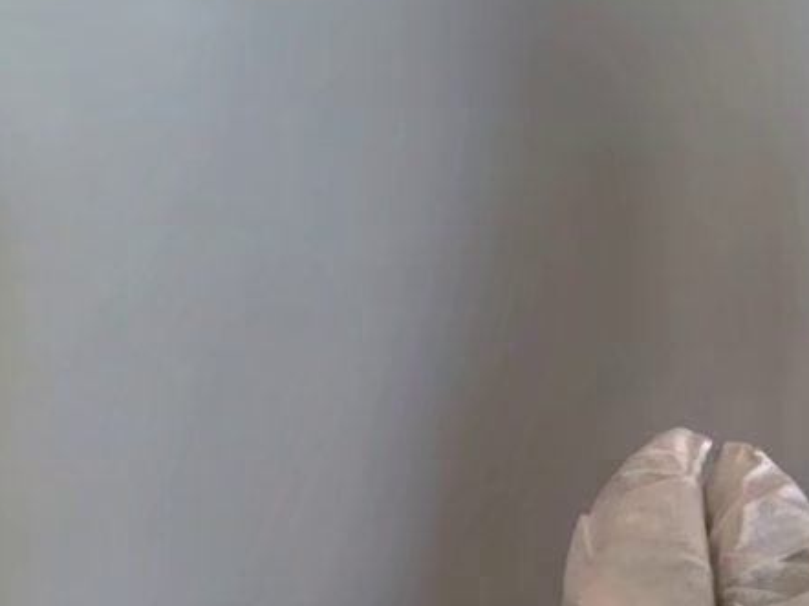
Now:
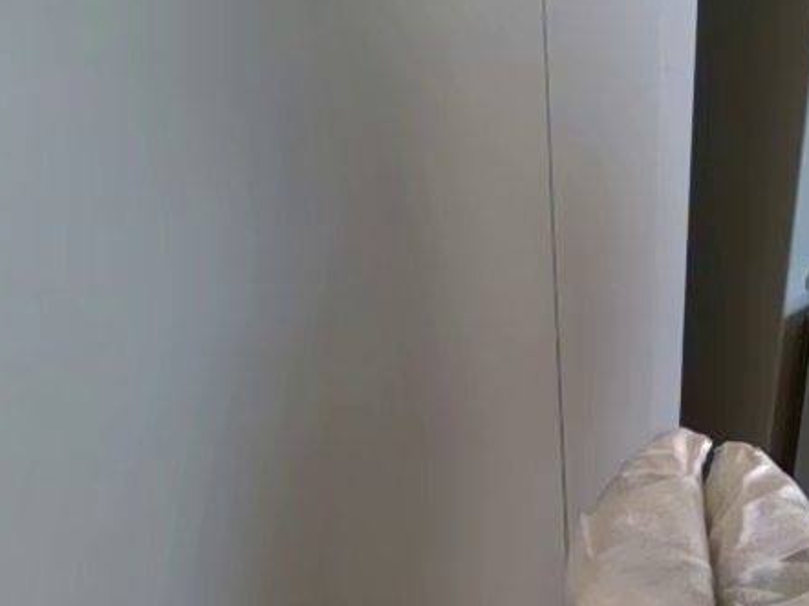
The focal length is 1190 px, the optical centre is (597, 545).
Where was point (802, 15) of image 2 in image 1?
out of view
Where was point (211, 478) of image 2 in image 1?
[481, 339]
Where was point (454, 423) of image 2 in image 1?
[689, 326]
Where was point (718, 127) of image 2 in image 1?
out of view
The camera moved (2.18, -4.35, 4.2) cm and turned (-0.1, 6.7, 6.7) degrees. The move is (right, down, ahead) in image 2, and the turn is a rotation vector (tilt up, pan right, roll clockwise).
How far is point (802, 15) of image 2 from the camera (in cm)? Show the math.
Match in image 1: out of view, so can't triangulate
Depth ≈ 41.6 cm
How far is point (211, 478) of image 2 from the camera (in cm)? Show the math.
Match in image 1: (481, 339)
Lens distortion: small
Without the rotation = (481, 339) rotated by (0.1, -6.7, -6.7) degrees = (314, 356)
Disparity in y = 356 − 478 = -122 px
Pixels from centre = 356 − 545 = -189 px
Depth = (focal length × move down − pixels from centre × move ahead) ÷ disparity = (1190 × (-4.35) − (-189) × 4.2) ÷ (-122) = (-5176.5 − (-793.8)) ÷ (-122) = -4382.7 ÷ (-122) = 35.9 cm
